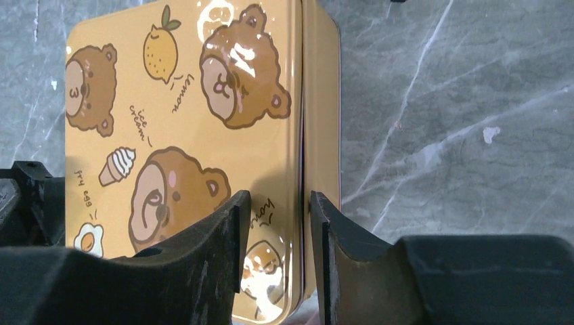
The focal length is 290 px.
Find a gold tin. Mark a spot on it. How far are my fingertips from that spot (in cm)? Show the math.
Where the fingertips would meet: pixel (280, 198), depth ≈ 14.9 cm
Gold tin: pixel (202, 78), depth ≈ 16.1 cm
Ahead = object depth − fingertip depth = 16.1 − 14.9 = 1.2 cm
Right of the fingertips ≈ -4.4 cm
Down from the fingertips ≈ -6.4 cm
Distance = √(ahead² + right² + down²) = √(1.2² + (-4.4)² + (-6.4)²) = 7.9 cm
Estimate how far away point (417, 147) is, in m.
0.179
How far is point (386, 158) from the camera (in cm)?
18.7
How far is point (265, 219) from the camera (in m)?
0.147
